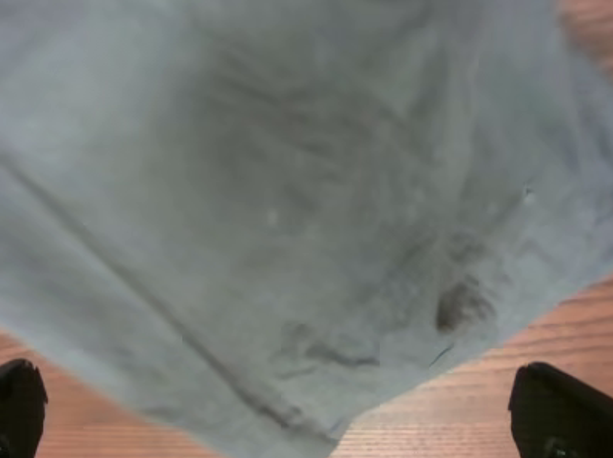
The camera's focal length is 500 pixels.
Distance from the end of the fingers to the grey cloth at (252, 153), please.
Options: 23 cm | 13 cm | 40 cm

13 cm

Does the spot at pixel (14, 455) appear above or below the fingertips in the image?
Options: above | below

below

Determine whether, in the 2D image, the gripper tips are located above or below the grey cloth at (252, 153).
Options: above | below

below

